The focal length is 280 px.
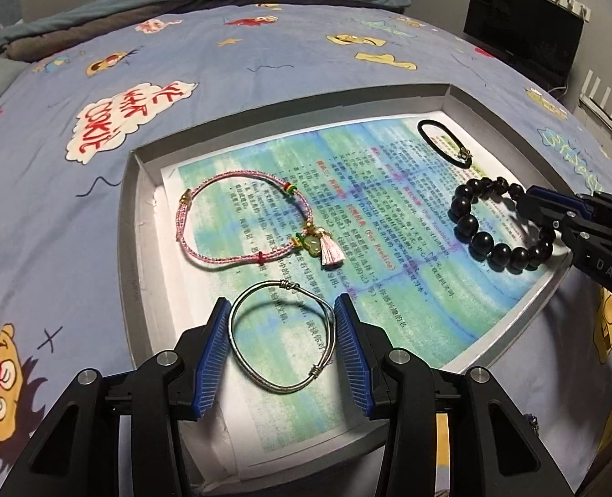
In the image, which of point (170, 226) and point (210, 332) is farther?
point (170, 226)

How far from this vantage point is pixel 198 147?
0.171 meters

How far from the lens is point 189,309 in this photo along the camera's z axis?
12.6cm

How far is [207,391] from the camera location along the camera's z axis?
0.071 meters

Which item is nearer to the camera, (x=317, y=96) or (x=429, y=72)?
(x=317, y=96)

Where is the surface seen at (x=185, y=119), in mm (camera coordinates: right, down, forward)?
(-108, -117, 218)

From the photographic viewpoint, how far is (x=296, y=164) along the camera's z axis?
0.599 feet

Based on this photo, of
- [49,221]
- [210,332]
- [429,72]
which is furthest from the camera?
[429,72]

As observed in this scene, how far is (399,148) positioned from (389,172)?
31 millimetres

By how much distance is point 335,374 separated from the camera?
0.370 ft

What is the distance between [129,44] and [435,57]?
0.654 metres

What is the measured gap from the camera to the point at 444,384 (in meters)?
0.071

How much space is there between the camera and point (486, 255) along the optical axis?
149 millimetres

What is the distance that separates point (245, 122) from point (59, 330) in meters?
0.176

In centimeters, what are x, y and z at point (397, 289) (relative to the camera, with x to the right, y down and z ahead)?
(4.7, 2.1, 13.9)

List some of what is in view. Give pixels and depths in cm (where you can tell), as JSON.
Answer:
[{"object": "grey tray", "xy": [127, 217], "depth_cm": 12.4}, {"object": "silver bangle", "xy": [282, 335]}, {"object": "printed sheet", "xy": [376, 226], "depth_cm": 16.1}]

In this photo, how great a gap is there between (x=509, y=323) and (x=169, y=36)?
70.1 cm

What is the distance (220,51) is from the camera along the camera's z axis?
34.4 cm
